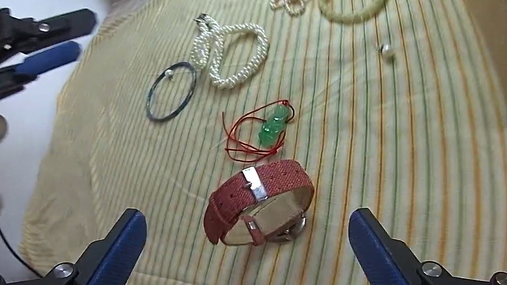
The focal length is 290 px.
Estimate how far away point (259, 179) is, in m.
0.129
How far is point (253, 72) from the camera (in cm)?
22.9
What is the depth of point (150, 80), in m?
0.317
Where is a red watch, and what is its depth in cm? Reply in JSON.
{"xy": [236, 217], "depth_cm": 12.8}
